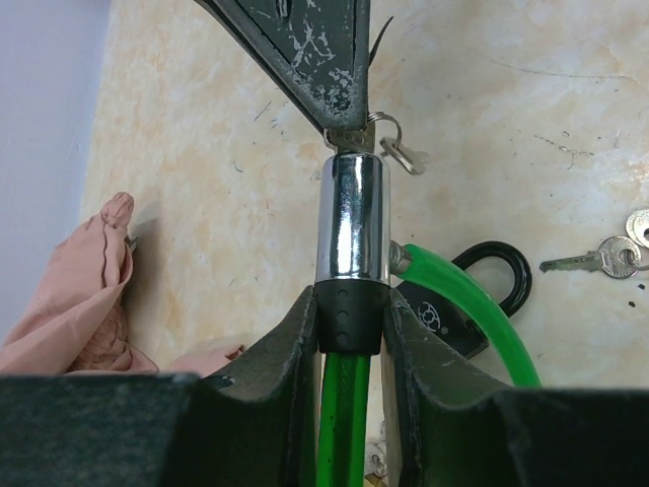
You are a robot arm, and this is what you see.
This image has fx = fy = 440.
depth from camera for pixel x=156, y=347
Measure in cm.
43.3 cm
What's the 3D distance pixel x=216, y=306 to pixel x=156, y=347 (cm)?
9.6 cm
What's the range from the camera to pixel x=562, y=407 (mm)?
32 mm
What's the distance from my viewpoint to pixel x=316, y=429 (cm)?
11.5 cm
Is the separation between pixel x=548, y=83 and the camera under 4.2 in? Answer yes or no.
no
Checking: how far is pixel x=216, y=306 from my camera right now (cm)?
38.4 cm
